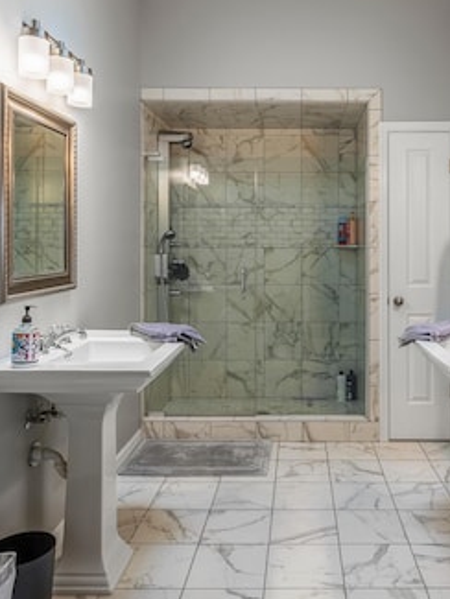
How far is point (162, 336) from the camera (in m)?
2.74
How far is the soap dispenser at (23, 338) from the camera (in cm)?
217.4
